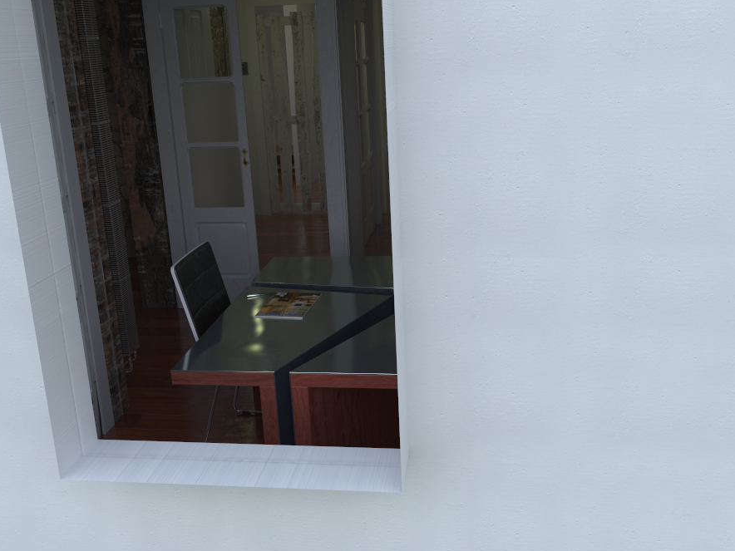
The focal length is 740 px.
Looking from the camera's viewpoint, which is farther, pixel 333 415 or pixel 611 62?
pixel 333 415

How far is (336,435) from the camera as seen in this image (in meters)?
2.91

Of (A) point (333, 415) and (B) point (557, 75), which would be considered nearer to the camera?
(B) point (557, 75)

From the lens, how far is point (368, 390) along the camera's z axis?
304 cm

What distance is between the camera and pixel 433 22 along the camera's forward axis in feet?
5.77

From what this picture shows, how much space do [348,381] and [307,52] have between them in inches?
293

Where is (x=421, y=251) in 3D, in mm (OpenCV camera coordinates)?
(144, -64, 1948)

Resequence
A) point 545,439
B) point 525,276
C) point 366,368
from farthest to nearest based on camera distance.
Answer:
point 366,368, point 545,439, point 525,276

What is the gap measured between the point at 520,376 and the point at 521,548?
0.54 m

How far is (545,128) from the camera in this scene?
5.91 ft

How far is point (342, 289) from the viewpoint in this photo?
3606 millimetres

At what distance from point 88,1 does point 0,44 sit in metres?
1.81

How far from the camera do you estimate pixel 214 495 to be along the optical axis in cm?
229

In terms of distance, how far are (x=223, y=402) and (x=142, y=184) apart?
1922mm

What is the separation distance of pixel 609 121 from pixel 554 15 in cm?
29

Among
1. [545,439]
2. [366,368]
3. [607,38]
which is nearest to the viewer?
[607,38]

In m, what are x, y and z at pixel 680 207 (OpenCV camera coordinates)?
(0.78, -0.17, 1.81)

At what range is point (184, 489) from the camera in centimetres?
229

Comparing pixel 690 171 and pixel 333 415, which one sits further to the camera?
pixel 333 415

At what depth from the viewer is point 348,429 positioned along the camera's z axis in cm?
297

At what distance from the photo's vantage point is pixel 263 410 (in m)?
2.78

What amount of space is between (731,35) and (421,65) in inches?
28.6

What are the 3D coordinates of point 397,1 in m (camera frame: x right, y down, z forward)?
(0.07, -0.67, 1.75)
